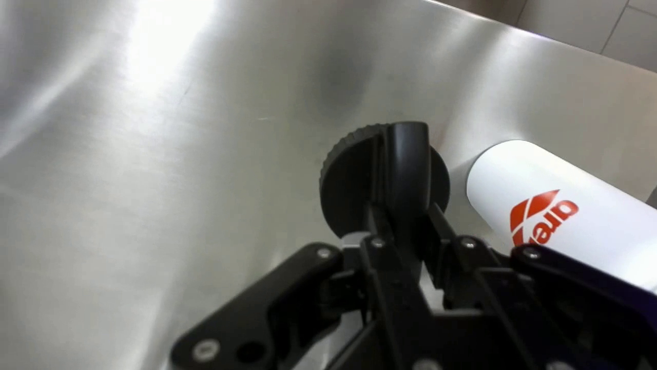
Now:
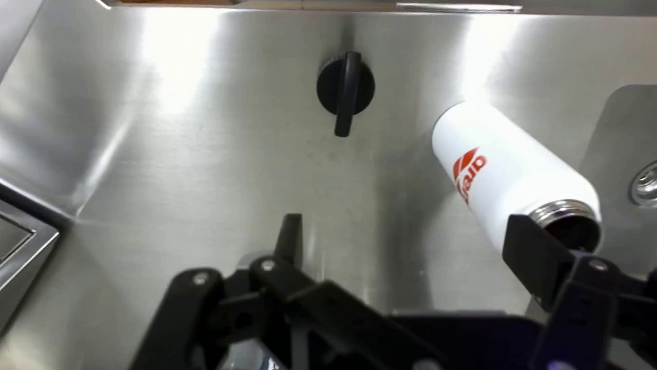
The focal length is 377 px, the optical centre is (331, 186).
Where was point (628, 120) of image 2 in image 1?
out of view
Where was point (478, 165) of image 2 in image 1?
[564, 212]
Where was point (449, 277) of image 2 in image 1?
hidden
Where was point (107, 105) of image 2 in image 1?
[68, 28]
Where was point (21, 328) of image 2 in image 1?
out of view
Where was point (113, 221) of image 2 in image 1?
[27, 190]
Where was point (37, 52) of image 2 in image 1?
out of view
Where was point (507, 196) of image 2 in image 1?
[629, 258]
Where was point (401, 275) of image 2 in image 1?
hidden
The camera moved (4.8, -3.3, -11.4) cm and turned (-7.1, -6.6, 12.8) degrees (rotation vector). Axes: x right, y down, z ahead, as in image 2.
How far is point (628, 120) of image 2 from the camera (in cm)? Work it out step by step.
In image 1: out of view, so can't triangulate
Depth by eye: about 47.5 cm
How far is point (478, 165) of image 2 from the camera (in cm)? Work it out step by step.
In image 1: (564, 212)
Lens distortion: small
Corrected for the turn = (564, 212) rotated by (7.1, 6.6, -12.8) degrees = (625, 103)
Shift in x = 625 - 478 = 147 px
Pixels from centre = 625 - 331 = 294 px
Depth = (focal length * move right - pixels from centre * move ahead) / shift = (377 * 4.8 - 294 * (-11.4)) / 147 = (1809.6 - (-3351.6)) / 147 = 5161.2 / 147 = 35.1 cm
